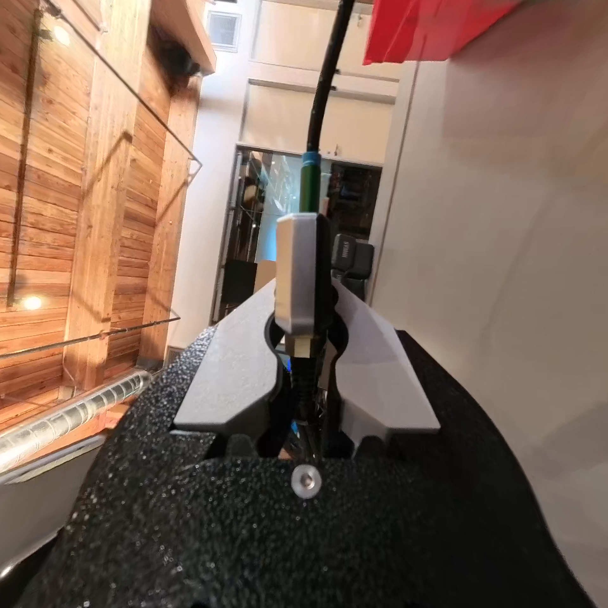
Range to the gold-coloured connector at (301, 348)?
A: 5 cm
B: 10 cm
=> B
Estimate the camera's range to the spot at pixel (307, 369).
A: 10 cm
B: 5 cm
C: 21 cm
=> A
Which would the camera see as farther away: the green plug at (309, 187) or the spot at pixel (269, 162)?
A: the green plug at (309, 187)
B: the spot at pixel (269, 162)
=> B
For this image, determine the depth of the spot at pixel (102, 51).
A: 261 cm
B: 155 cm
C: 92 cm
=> A
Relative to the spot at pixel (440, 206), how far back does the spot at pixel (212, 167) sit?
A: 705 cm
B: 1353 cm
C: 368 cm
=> C
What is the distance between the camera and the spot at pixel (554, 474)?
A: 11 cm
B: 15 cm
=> A
